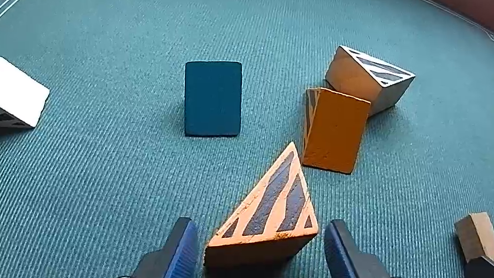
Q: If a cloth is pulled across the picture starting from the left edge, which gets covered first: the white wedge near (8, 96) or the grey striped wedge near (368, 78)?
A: the white wedge
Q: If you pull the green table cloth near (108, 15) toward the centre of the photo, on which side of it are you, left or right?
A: right
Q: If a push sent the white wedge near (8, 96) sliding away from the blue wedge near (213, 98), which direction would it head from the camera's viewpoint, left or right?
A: left
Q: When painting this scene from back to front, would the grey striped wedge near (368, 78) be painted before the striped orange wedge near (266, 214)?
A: yes
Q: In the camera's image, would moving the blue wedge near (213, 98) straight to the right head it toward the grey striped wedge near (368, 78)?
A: yes
